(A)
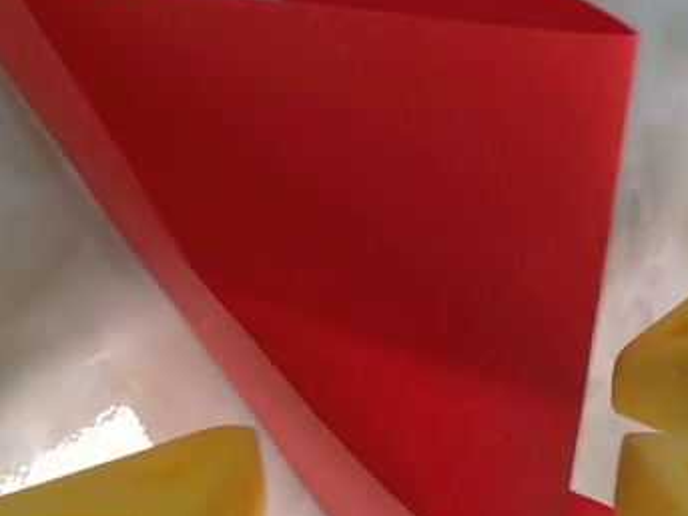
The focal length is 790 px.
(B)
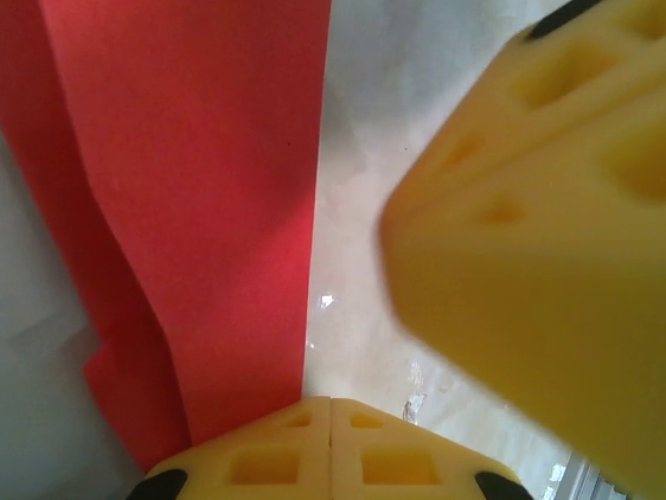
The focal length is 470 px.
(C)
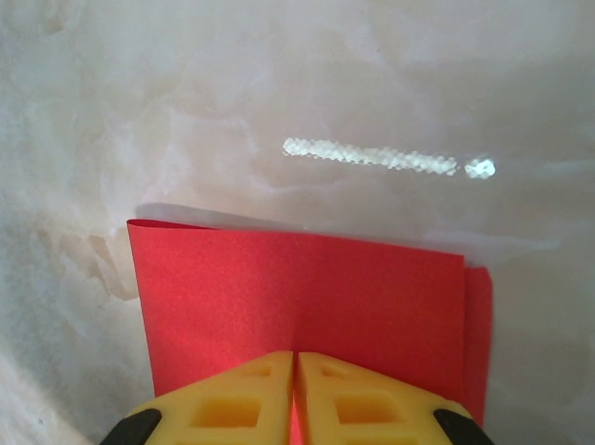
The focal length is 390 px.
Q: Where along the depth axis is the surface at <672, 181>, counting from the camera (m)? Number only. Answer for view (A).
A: 0.221
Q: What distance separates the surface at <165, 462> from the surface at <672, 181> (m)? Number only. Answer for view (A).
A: 0.182
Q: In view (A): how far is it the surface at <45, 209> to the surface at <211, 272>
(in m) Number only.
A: 0.026
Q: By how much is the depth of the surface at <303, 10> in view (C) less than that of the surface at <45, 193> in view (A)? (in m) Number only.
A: 0.037
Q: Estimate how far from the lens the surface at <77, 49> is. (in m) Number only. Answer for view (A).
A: 0.095
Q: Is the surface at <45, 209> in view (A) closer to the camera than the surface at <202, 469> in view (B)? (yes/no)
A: No
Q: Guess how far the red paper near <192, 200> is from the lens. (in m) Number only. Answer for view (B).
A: 0.070
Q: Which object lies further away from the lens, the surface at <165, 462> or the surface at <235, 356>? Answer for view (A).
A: surface at <235, 356>
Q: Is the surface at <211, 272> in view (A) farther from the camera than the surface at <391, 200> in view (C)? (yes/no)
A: Yes
